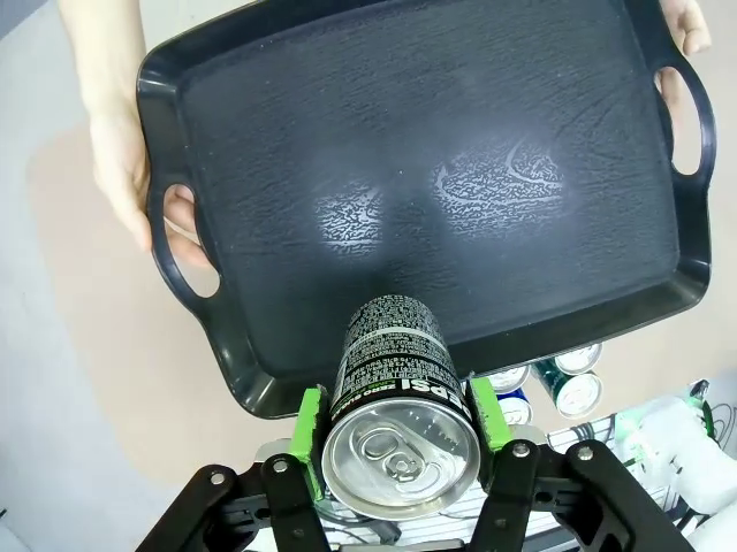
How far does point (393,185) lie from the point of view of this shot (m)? Point (393,185) is at a depth of 0.276 m.
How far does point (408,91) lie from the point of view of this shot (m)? Point (408,91) is at a depth of 0.258 m.
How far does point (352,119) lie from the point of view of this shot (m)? Point (352,119) is at a depth of 0.266 m.
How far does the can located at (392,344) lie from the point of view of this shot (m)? The can located at (392,344) is at a depth of 0.157 m.
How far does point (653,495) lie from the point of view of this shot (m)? Point (653,495) is at a depth of 0.742 m.
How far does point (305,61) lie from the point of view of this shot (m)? Point (305,61) is at a depth of 0.258 m.
